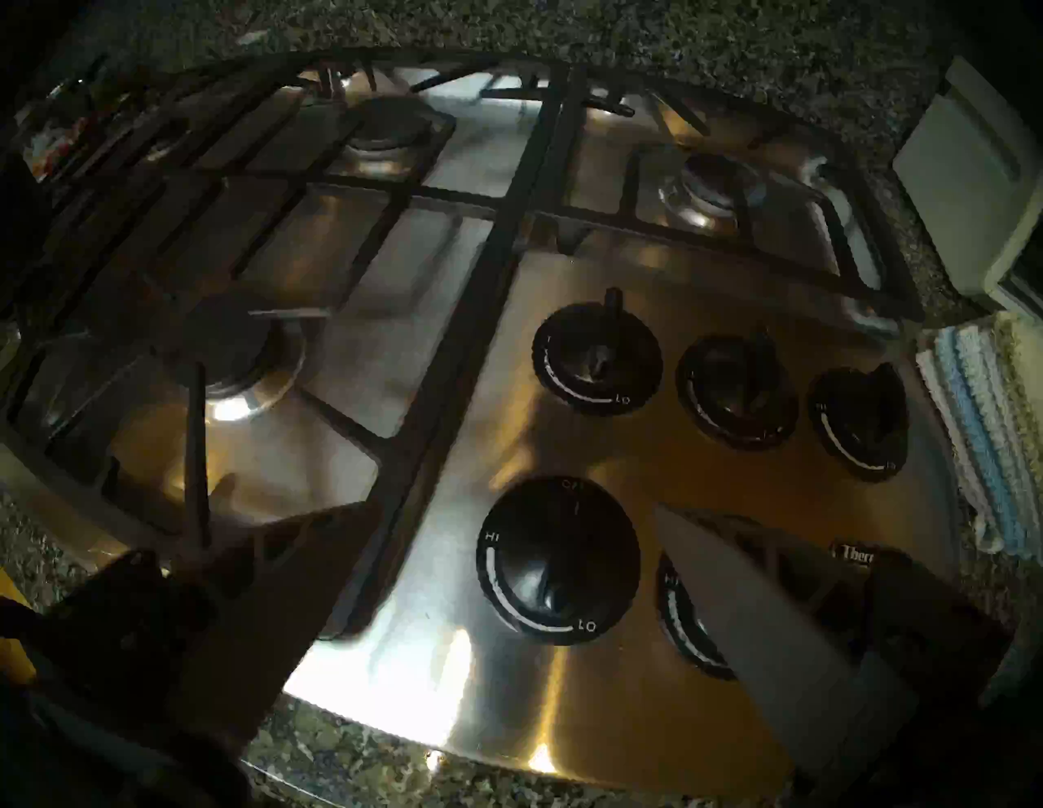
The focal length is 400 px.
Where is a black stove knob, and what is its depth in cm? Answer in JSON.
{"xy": [559, 556], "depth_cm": 15.6}
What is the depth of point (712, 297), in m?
0.228
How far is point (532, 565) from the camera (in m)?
0.155
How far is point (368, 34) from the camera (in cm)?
38.8
